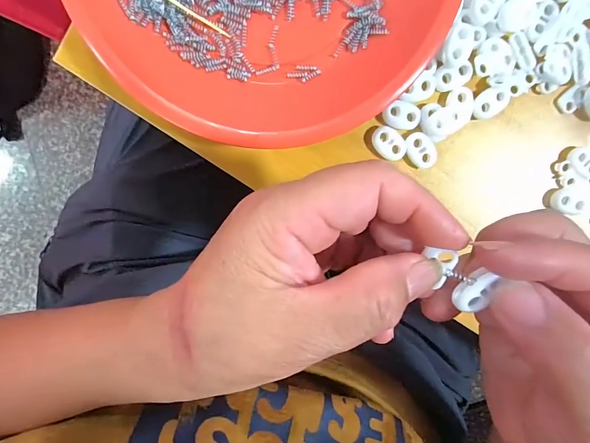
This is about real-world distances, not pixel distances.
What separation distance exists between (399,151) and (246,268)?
0.433 ft

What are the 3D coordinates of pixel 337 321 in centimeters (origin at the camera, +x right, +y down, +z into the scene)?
(1.4, 3.2, 10.7)

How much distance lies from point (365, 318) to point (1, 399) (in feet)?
0.522

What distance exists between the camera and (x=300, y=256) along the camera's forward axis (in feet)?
0.365

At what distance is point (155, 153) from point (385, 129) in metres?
0.181

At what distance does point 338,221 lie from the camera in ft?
0.354

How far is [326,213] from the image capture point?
0.106 metres

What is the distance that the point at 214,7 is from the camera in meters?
0.180

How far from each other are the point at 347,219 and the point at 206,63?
0.134m

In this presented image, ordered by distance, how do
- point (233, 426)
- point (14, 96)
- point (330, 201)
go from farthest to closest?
point (14, 96) → point (233, 426) → point (330, 201)

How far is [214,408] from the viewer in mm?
160

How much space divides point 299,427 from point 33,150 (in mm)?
809

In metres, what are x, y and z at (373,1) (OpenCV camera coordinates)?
(0.043, -0.120, 0.183)

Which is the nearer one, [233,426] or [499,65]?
[233,426]

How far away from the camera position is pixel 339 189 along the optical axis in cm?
10.6

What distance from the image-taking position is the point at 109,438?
0.151m

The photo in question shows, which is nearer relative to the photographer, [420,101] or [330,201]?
[330,201]

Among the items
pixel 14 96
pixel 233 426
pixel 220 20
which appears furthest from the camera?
pixel 14 96

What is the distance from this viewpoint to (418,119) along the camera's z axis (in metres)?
0.194

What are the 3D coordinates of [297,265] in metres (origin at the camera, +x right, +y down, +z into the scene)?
(0.001, 0.015, 0.112)

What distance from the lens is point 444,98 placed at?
0.647 feet

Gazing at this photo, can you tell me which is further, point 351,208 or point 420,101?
point 420,101

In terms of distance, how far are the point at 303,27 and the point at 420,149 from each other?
0.314 ft
